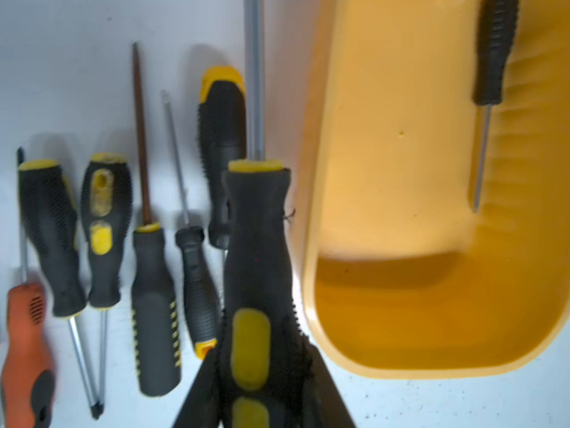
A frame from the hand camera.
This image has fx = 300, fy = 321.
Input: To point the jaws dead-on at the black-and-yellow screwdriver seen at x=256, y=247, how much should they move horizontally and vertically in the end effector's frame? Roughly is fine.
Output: 1 mm left; 41 mm up
